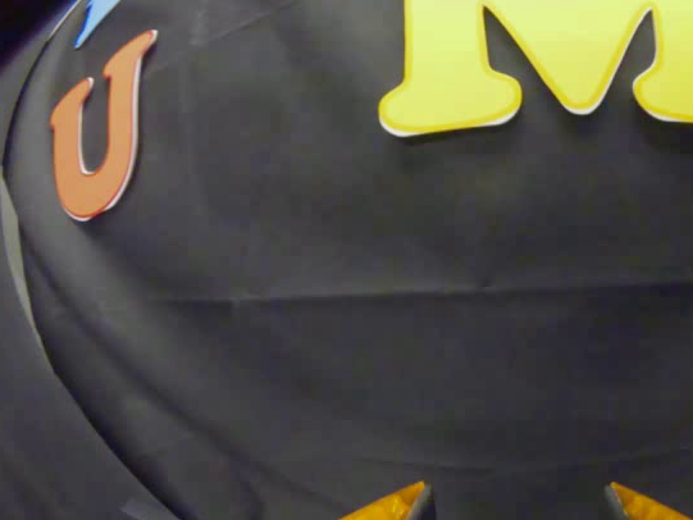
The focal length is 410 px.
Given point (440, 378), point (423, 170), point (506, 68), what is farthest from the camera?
point (440, 378)

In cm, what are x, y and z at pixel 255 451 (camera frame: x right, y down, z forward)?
(-19.0, 35.3, 64.0)

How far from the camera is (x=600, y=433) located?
1.265ft

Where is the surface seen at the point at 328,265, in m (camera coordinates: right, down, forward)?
(-0.019, 0.006, 0.426)

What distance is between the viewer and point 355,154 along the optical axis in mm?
373

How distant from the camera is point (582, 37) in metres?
0.253

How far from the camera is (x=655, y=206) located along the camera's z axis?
28.2 cm

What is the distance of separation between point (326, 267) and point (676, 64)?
0.393 meters

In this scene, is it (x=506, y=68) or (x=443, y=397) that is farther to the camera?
(x=443, y=397)

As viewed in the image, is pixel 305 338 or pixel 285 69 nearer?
pixel 285 69

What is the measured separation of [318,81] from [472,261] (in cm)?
25.2

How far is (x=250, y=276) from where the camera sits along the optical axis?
18.57 inches

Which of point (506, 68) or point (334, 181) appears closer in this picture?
point (506, 68)

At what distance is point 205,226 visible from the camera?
0.471 meters

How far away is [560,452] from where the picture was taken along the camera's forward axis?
0.417m

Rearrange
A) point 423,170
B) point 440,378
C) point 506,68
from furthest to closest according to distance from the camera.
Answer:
1. point 440,378
2. point 423,170
3. point 506,68

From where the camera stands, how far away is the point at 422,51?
1.025ft

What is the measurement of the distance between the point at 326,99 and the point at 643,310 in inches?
15.27

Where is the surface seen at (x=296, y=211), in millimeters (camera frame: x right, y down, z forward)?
(-54, -56, 418)

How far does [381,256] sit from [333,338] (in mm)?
130

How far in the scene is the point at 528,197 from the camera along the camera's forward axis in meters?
0.326

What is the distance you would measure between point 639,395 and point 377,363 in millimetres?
308

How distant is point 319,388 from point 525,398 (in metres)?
0.258
